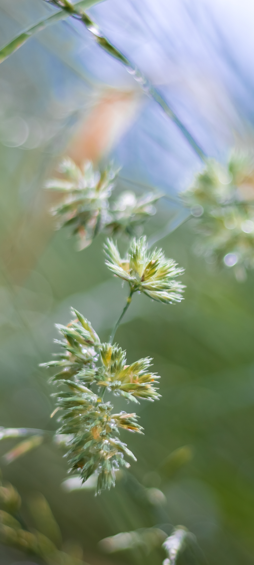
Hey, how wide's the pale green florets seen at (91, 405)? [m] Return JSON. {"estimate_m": 0.017}
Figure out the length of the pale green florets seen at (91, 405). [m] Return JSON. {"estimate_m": 0.030}
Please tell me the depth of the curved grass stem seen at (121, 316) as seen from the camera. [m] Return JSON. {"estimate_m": 0.065}
